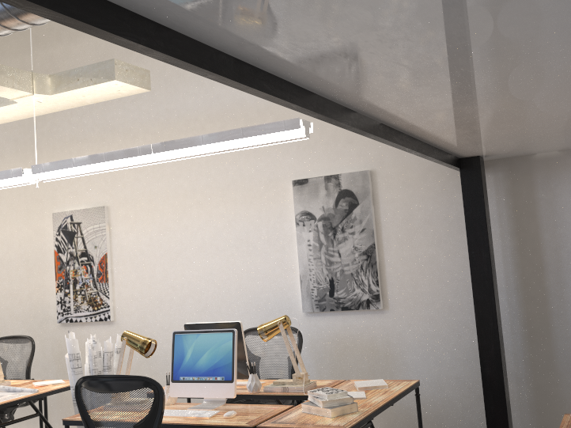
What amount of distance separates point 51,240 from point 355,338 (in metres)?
3.62

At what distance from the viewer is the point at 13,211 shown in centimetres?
793

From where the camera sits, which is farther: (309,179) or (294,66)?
(309,179)

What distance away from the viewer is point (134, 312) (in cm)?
713

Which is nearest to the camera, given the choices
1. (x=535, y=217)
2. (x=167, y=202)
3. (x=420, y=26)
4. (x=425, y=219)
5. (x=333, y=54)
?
(x=420, y=26)

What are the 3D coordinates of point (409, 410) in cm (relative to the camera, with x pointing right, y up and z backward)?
(102, -162, -585)

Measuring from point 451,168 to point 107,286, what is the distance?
3702 millimetres

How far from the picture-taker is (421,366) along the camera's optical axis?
19.1 ft

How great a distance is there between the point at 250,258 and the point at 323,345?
1.05m

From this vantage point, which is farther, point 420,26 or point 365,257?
point 365,257

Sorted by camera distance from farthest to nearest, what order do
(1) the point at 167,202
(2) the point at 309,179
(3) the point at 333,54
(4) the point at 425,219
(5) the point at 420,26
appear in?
(1) the point at 167,202, (2) the point at 309,179, (4) the point at 425,219, (3) the point at 333,54, (5) the point at 420,26

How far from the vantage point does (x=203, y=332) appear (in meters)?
4.51

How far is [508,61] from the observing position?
2.64 metres

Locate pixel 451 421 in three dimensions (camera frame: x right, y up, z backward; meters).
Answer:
(1.34, -1.66, -5.69)

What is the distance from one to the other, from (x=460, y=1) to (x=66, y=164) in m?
4.08

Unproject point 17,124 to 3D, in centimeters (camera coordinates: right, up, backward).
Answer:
(-305, 102, -794)

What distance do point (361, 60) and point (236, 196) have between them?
13.9 feet

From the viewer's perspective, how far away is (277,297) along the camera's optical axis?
21.0 feet

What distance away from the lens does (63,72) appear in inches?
222

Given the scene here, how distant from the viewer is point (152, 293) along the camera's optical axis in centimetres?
704

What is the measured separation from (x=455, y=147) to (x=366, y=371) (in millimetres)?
2235

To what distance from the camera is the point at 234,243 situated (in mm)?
6633

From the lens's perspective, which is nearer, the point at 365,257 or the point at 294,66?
the point at 294,66
